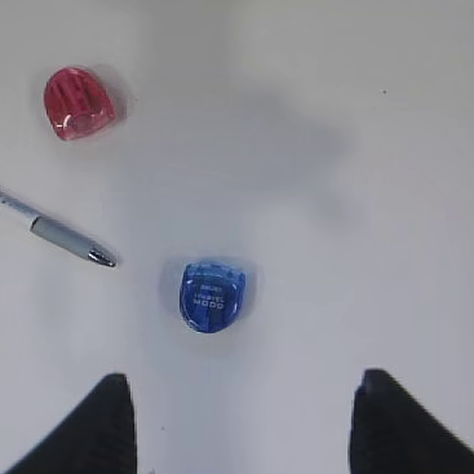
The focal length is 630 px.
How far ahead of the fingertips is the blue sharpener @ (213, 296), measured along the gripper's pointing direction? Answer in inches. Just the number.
9

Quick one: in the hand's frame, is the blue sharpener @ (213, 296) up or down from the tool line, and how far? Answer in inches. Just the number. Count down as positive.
4

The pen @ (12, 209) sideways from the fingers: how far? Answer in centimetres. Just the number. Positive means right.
-14

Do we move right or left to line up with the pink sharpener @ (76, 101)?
left

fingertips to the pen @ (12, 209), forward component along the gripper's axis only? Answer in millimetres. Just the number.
276

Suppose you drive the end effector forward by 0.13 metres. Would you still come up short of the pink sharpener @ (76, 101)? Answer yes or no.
yes

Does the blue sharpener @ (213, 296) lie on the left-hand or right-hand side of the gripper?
left

